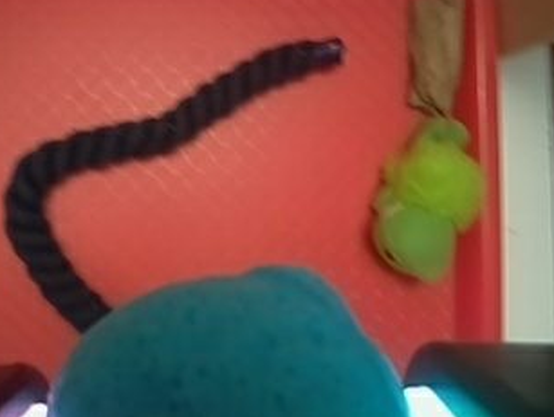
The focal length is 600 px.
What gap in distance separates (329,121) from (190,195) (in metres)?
0.074

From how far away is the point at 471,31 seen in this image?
285 mm

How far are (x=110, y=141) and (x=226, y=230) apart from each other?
0.066m

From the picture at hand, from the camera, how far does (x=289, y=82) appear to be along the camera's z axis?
277 millimetres

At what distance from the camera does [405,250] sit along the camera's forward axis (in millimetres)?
266

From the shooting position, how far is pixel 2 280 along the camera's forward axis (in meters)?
0.246

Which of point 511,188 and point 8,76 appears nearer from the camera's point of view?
point 8,76

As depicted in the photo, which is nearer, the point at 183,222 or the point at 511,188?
the point at 183,222

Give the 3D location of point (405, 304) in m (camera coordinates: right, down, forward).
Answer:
(0.062, 0.046, 0.297)

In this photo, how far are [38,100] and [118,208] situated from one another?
5.9cm

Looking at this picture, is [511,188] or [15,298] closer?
[15,298]

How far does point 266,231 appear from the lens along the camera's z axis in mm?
276

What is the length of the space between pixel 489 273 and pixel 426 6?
129 mm

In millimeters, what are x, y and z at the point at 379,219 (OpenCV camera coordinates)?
(46, 5, 274)

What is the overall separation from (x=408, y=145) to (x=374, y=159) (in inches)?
0.74

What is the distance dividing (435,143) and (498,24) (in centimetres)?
7.0

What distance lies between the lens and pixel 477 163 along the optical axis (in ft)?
0.908

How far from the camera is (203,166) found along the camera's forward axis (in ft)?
0.877

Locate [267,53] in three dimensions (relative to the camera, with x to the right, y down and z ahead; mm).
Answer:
(-3, -68, 261)

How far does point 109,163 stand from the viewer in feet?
0.838

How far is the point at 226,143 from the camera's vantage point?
27.0cm
